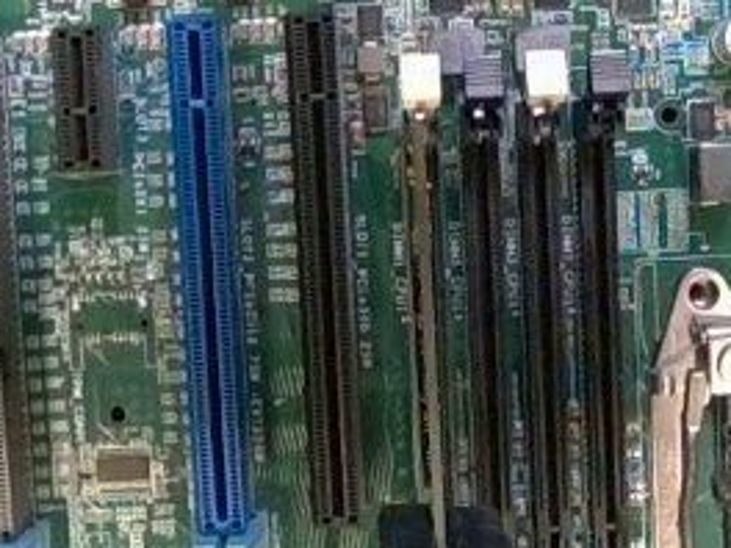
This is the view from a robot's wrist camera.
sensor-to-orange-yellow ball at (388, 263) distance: not found
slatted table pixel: not found
